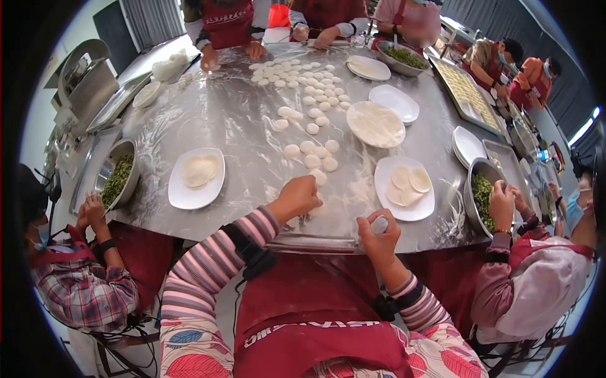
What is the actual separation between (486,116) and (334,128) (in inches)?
36.85

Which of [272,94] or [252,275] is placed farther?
[272,94]

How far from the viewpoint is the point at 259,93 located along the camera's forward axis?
611 millimetres

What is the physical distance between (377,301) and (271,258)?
0.257 m

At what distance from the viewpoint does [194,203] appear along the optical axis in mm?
424

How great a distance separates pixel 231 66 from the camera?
696 mm

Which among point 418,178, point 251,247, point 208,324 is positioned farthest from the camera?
point 418,178

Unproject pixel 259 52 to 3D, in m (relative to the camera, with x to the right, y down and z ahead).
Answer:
(-0.251, -0.644, 0.711)

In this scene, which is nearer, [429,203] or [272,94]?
[429,203]

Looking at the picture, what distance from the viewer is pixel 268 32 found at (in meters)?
2.537

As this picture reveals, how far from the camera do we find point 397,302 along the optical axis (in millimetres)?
322

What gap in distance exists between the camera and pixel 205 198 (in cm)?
43.1

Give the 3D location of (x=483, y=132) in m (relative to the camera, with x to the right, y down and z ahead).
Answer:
(0.865, -0.297, 0.665)

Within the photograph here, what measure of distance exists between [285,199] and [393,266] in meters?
0.242

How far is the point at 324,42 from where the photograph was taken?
717 mm

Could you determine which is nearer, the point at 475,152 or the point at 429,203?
the point at 429,203

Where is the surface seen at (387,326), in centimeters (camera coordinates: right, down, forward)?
(12.9, 23.8, 25.9)

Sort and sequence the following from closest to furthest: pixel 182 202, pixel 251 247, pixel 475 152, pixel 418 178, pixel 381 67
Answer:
pixel 251 247
pixel 182 202
pixel 418 178
pixel 475 152
pixel 381 67

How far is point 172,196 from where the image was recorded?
421mm

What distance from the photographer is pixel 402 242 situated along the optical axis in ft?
1.420

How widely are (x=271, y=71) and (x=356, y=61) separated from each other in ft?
1.199

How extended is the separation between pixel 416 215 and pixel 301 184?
0.307m

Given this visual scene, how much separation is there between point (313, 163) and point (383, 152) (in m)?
0.207
